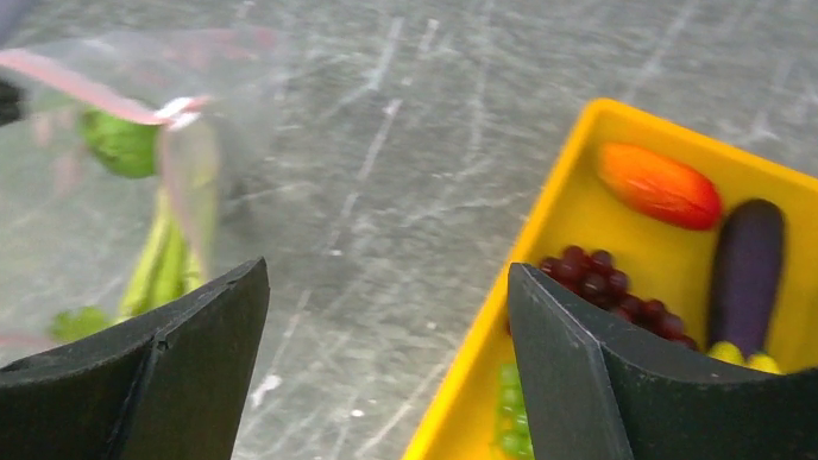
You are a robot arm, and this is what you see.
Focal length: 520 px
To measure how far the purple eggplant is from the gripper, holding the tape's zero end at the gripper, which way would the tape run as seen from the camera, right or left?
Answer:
right
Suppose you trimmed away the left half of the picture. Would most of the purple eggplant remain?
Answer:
yes
